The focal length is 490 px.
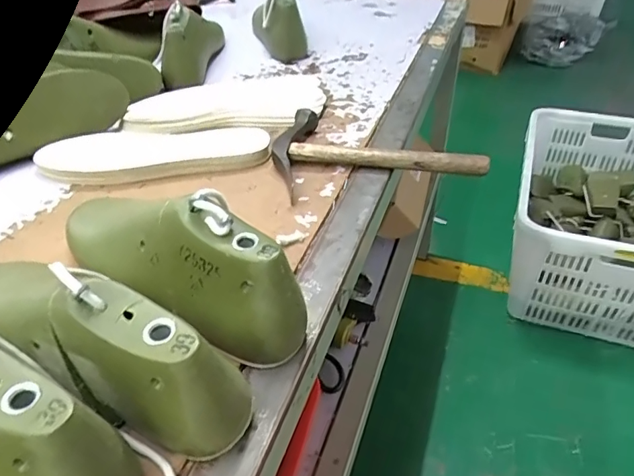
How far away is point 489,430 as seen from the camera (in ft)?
3.503

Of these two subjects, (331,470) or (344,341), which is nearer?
(331,470)

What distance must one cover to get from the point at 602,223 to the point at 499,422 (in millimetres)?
734

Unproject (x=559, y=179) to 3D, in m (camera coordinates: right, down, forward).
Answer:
(0.782, -0.188, 1.573)

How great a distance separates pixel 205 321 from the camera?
13.22 inches

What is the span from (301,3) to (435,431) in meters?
1.047

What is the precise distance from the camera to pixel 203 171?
532mm

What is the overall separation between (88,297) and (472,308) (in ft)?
4.105

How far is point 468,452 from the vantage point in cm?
103.9

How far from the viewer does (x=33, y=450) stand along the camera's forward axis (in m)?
0.216

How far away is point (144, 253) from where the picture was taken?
0.350 metres

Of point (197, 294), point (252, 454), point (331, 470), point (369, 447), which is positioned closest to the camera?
point (252, 454)

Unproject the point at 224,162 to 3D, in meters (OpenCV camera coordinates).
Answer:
(-0.102, -0.083, 0.537)

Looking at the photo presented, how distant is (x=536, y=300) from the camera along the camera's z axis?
123.8cm

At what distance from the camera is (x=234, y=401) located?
0.278 meters

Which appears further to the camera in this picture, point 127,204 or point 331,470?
point 331,470

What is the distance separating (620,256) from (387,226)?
51.0 cm

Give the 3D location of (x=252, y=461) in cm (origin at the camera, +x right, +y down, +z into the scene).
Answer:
(-3.8, 13.1, 28.7)

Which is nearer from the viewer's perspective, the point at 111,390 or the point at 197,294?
the point at 111,390

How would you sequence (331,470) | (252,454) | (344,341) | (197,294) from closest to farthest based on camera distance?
(252,454)
(197,294)
(331,470)
(344,341)

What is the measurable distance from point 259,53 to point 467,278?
3.050 feet

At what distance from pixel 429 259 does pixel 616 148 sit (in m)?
0.648

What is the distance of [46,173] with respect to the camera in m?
0.533
